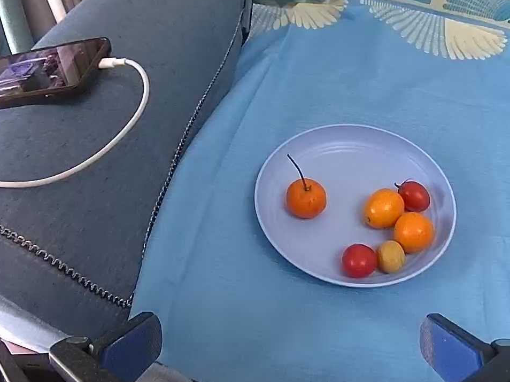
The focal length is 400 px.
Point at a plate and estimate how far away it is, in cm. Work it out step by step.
Position in the image: (284, 163)
Edge pixels: (254, 206), (456, 206)
Size in the image = 456 - 254 = 202 px
True size ~ 19.2 cm
Distance = focal length * true size / size in the image = 400 * 19.2 / 202 = 38.0 cm
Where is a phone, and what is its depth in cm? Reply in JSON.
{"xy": [35, 75], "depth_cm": 26.6}
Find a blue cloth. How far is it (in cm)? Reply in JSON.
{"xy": [492, 131], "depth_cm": 45.2}
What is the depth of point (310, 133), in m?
0.414
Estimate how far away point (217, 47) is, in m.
0.465
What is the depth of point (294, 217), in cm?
37.4
